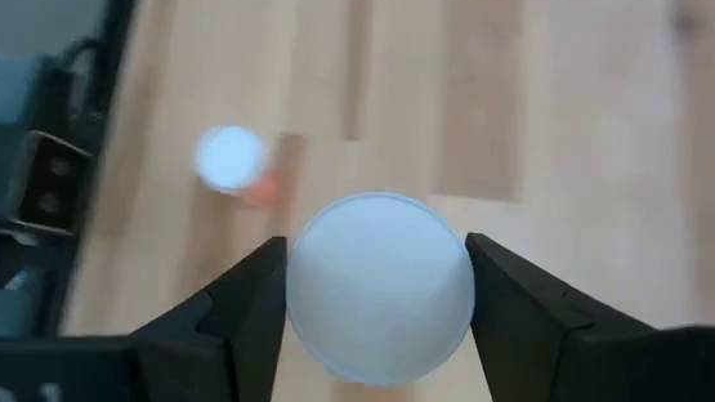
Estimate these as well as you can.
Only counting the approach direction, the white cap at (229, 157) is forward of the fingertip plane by 6.5cm.
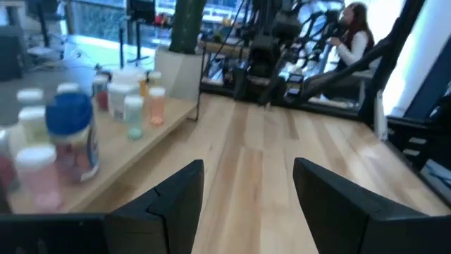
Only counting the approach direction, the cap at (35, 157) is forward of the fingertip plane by 7.4cm.
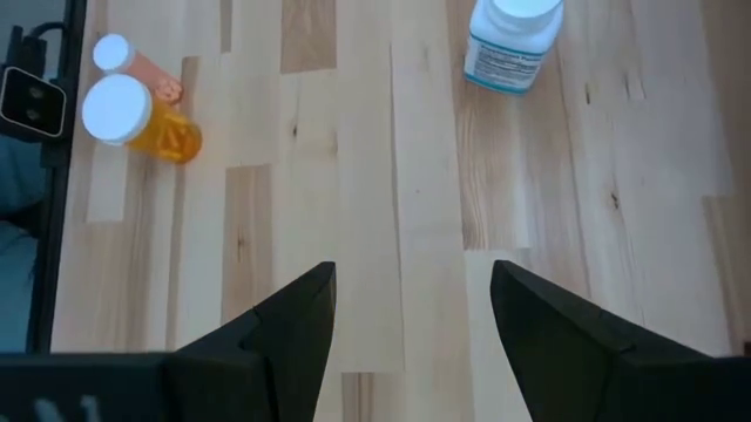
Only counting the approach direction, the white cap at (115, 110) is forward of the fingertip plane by 15.3cm.
